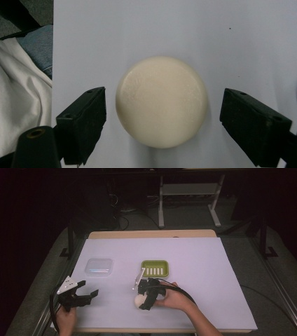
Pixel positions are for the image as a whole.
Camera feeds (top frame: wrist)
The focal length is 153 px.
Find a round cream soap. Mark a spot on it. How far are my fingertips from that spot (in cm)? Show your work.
Where the fingertips would meet: at (160, 92), depth: about 11.2 cm
Round cream soap: at (161, 101), depth: about 10.0 cm
Forward = object depth - fingertip depth = 10.0 - 11.2 = -1.2 cm
Right of the fingertips: about 0.0 cm
Down from the fingertips: about 0.5 cm
Straight-line distance = sqrt(forward^2 + right^2 + down^2) = sqrt((-1.2)^2 + 0.0^2 + 0.5^2) = 1.3 cm
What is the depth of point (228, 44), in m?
0.140
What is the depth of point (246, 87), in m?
0.133
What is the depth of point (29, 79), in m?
0.237
